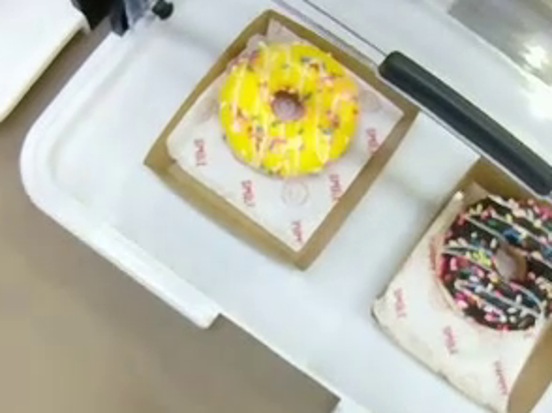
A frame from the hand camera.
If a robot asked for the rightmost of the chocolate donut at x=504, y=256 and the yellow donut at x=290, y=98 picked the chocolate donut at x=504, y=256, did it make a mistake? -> No.
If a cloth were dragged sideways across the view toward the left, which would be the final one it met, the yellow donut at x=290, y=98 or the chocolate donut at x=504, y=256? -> The yellow donut.
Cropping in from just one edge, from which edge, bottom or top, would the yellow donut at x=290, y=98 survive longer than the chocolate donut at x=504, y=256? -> Bottom.
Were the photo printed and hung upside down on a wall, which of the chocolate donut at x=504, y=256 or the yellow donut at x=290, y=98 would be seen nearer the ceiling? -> The chocolate donut.
